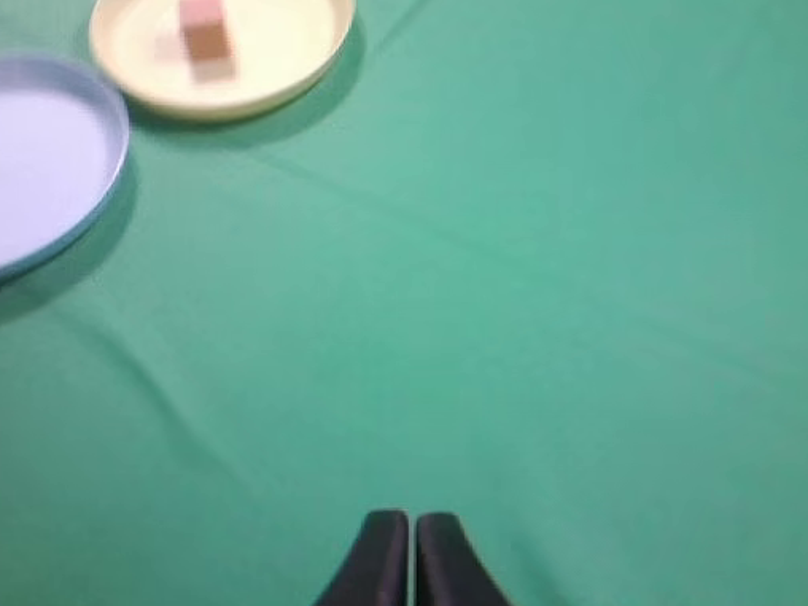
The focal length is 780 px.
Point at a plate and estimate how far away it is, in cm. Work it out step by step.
Location: (288, 46)
Endpoints: (91, 51), (337, 51)
Size in pixels = 337 - 91 = 246 px
Actual size ≈ 17.2 cm
Distance from the camera = focal length * actual size / size in pixels = 780 * 17.2 / 246 = 54.5 cm
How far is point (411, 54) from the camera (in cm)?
58.3
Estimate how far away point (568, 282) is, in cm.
48.0
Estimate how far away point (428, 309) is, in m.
0.471
